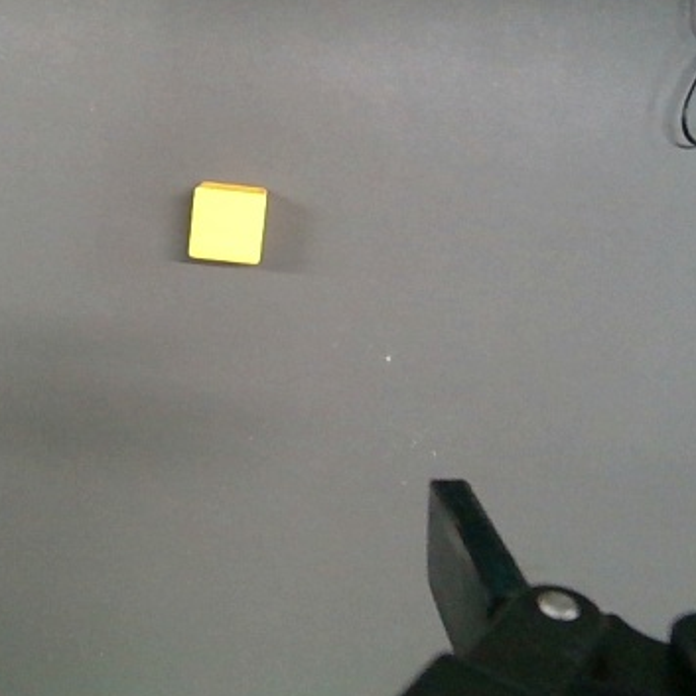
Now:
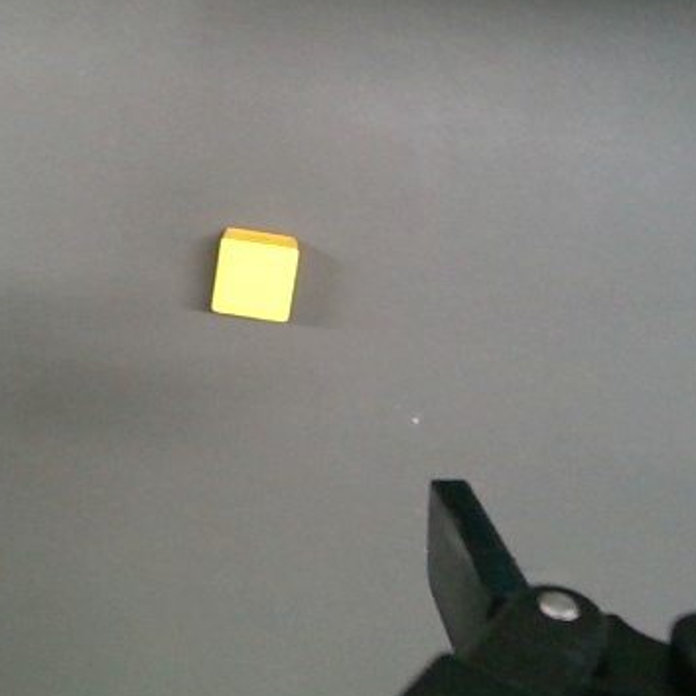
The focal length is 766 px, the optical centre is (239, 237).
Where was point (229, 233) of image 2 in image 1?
[202, 186]
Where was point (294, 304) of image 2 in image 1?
[264, 248]
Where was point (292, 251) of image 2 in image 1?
[261, 198]
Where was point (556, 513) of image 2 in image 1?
[526, 442]
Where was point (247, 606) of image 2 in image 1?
[238, 542]
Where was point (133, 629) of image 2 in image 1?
[131, 569]
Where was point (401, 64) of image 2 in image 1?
[357, 21]
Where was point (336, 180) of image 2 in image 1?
[301, 133]
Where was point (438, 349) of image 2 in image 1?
[406, 289]
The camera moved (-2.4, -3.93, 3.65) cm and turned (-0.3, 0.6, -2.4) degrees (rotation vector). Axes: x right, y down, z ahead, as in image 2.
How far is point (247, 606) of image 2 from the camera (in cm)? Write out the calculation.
Same point in image 1: (238, 542)
Lens distortion: small
Without the rotation = (238, 542) rotated by (0.3, -0.6, 2.4) degrees = (217, 537)
Parallax in y = 537 - 606 = -69 px
Pixels from centre = 537 - 237 = 300 px
Depth = (focal length * move down - pixels from centre * move ahead) / parallax = (766 * (-3.93) - 300 * 3.65) / (-69) = (-3010.38 - 1095) / (-69) = -4105.38 / (-69) = 59.5 cm
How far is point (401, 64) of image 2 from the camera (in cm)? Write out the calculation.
Same point in image 1: (357, 21)
Lens distortion: small
Without the rotation = (357, 21) rotated by (0.3, -0.6, 2.4) degrees = (358, 22)
Parallax in x = 358 - 401 = -43 px
Pixels from centre = 358 - 239 = 119 px
Depth = (focal length * move right - pixels from centre * move ahead) / parallax = (766 * (-2.4) - 119 * 3.65) / (-43) = (-1838.4 - 434.35) / (-43) = -2272.75 / (-43) = 52.9 cm
